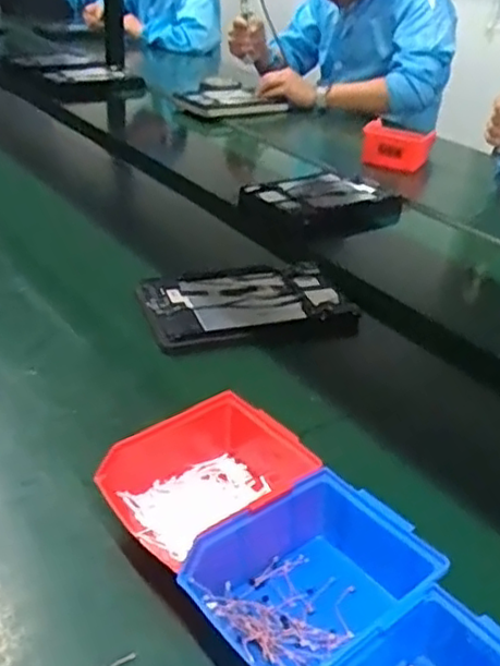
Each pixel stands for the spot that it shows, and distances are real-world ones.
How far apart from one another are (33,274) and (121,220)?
797 millimetres

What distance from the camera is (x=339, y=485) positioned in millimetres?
525

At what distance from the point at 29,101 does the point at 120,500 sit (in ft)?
5.965

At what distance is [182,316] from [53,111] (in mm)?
1422

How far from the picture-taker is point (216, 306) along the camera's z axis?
87.7cm

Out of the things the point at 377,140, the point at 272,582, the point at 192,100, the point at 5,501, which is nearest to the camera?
the point at 272,582

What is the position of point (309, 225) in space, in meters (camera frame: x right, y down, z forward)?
(0.097, -0.173, 1.149)

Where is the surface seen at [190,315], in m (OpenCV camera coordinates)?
(-0.071, -0.020, 0.851)

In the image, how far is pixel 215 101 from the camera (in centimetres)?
170.9

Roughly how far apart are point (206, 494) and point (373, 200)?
28.91 inches

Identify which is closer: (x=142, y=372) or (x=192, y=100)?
(x=142, y=372)

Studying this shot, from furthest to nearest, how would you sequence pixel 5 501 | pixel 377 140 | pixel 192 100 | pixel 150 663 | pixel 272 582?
1. pixel 192 100
2. pixel 377 140
3. pixel 5 501
4. pixel 272 582
5. pixel 150 663

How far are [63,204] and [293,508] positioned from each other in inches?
45.63

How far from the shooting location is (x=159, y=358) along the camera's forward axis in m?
0.791

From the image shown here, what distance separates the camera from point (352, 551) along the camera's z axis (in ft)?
1.800

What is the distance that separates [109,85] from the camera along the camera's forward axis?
6.675ft

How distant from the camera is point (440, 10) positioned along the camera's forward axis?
1610mm

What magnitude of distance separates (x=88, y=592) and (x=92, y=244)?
2.640 feet

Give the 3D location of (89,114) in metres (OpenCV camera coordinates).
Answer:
(-0.460, -0.628, 2.094)

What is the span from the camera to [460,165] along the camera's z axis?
1771 mm

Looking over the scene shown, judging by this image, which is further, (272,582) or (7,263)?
(7,263)

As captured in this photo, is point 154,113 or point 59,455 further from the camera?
point 154,113

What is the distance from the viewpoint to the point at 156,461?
0.586m
